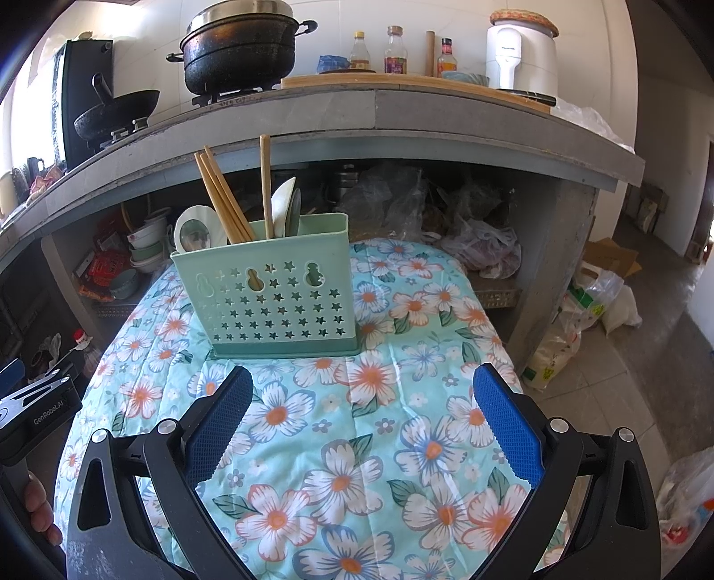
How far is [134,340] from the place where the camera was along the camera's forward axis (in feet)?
0.97

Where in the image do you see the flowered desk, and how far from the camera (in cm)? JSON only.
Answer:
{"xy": [402, 357], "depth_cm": 29.0}

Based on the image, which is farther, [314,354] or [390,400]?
[314,354]

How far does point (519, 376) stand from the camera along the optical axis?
79.3 cm

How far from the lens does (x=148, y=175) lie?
1.145 feet

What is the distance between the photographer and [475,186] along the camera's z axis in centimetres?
61.4

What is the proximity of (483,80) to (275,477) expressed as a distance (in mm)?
777

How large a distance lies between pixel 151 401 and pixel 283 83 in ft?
1.47

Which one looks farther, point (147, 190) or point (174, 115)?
point (174, 115)

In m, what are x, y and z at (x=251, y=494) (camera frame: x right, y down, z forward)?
(-0.096, 0.170, 0.171)

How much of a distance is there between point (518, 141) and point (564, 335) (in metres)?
0.65

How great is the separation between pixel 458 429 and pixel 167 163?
0.52 m

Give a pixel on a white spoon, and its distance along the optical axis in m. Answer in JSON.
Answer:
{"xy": [284, 208], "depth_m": 0.210}

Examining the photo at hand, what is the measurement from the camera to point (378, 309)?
34.9cm

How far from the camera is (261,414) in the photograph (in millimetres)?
230

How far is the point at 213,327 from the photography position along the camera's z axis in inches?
10.94

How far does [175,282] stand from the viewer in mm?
414

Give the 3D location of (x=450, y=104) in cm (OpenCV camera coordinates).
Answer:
(11.5, -25.6, 29.5)

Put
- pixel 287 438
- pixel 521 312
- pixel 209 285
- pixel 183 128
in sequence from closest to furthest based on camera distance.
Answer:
1. pixel 287 438
2. pixel 209 285
3. pixel 183 128
4. pixel 521 312
